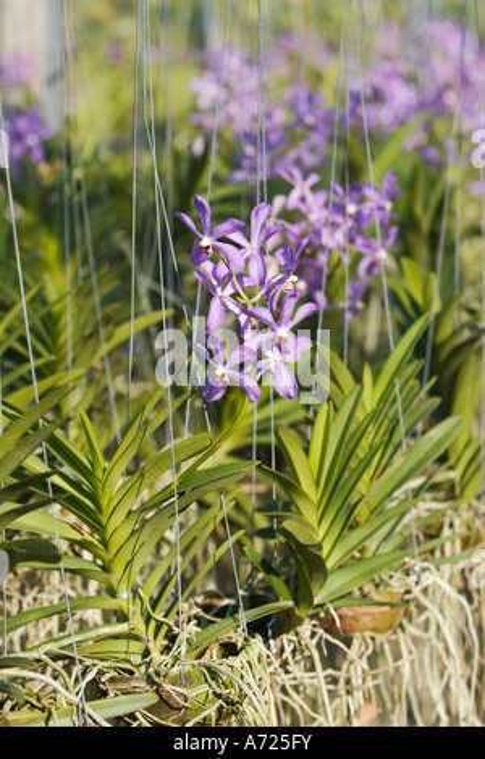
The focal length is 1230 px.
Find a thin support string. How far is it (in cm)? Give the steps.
Pixel: (188, 330)
Endpoints: (149, 39), (246, 630)
Size in the image = √((246 − 149)² + (630 − 39)²) = 599 px
Physical size ≈ 40.0 cm
Depth = focal length × physical size / size in the image = 1230 × 40.0 / 599 = 82.1 cm
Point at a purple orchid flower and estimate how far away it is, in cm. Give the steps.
Pixel: (257, 243)
Endpoints: (253, 281), (262, 204)
Size in the image = √((262 − 253)² + (281 − 204)²) = 78 px
Physical size ≈ 4.9 cm
Depth = focal length × physical size / size in the image = 1230 × 4.9 / 78 = 77.3 cm
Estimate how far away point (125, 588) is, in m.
0.822
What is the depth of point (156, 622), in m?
0.844
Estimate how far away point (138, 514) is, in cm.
79.3
